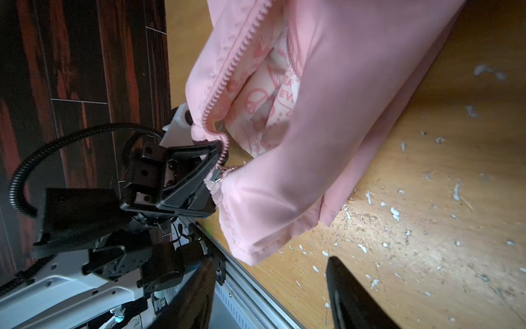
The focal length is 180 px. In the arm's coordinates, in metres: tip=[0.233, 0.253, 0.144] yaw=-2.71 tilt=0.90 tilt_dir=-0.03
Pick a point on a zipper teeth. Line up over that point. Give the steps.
Zipper teeth: at (222, 87)
Going straight down, the gripper lands at: (367, 205)
Offset right in the picture ≈ -0.069 m
Offset up in the picture ≈ 0.100 m
Picture right, in the arm's axes = (cos(yaw), sin(yaw)) = (cos(-2.71), sin(-2.71)) = (-0.908, -0.418)
Picture up, in the arm's axes = (-sin(yaw), cos(yaw)) = (0.418, -0.908)
Move = offset right × picture right + offset up × picture up = -0.069 × (-0.908, -0.418) + 0.100 × (0.418, -0.908) = (0.104, -0.062) m
Goal = tip + move = (0.233, 0.253) + (0.104, -0.062) = (0.337, 0.191) m
Length of the move = √(0.104² + (-0.062)²) = 0.121 m
Lined up to begin with (within 0.02 m)? 0.121 ≥ 0.02, so no
